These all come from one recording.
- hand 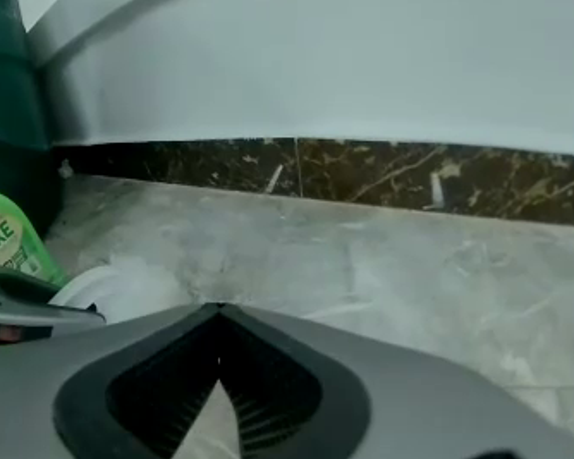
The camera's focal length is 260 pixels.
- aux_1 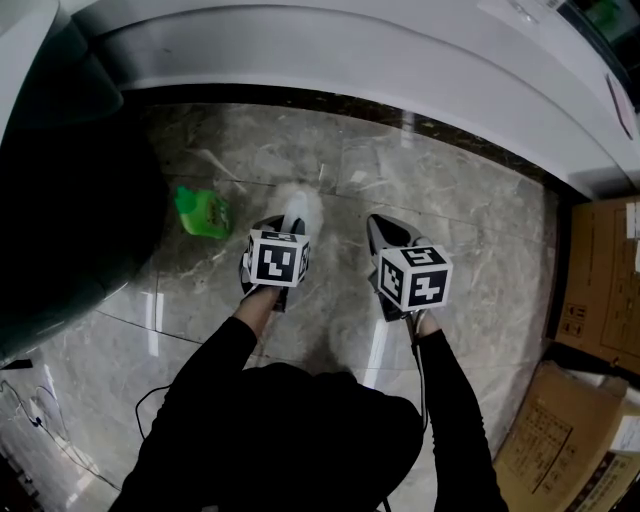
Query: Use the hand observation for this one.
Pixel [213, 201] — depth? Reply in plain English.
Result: Maybe 0.407 metres.
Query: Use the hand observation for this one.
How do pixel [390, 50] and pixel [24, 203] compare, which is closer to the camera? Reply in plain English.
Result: Pixel [390, 50] is closer.
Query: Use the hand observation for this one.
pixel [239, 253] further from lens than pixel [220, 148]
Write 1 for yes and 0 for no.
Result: 0
